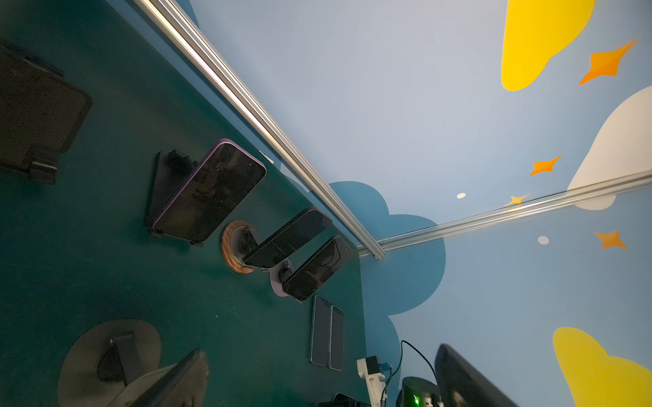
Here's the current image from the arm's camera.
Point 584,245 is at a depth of 66.1 cm.
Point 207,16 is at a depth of 34.0 cm.
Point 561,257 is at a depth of 67.5 cm.
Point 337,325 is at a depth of 63.9 cm.
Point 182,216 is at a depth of 28.4 cm.
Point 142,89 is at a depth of 33.0 cm.
